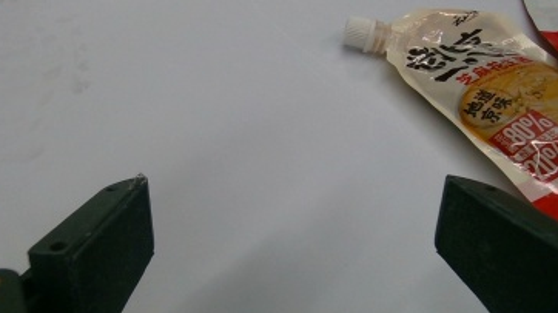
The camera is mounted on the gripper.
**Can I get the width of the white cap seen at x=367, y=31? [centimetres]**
Roughly 2.6 cm.

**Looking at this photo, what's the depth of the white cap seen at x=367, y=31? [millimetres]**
It's 206 mm away.

